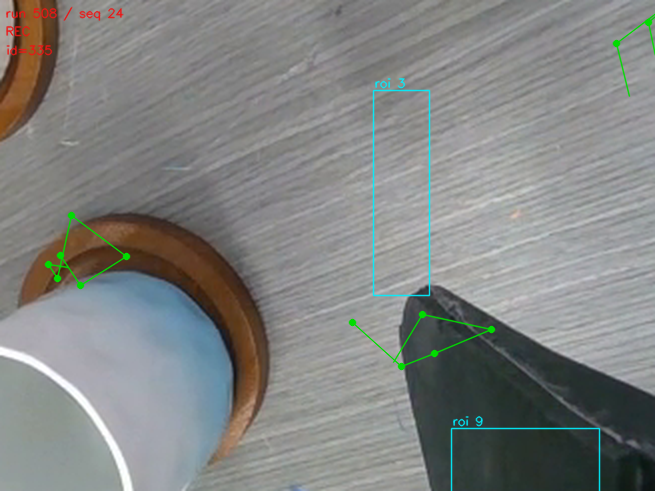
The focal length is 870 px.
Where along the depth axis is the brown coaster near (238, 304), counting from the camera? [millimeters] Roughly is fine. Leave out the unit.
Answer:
322
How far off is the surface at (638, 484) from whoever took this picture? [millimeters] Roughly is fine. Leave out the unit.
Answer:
80
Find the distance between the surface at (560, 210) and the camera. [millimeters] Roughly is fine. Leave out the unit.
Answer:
291
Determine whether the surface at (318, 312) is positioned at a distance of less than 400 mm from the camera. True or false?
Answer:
True.
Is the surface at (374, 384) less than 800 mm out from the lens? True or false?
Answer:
True.
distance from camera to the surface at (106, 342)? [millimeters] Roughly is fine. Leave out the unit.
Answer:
267
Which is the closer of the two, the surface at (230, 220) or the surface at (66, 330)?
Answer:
surface at (66, 330)
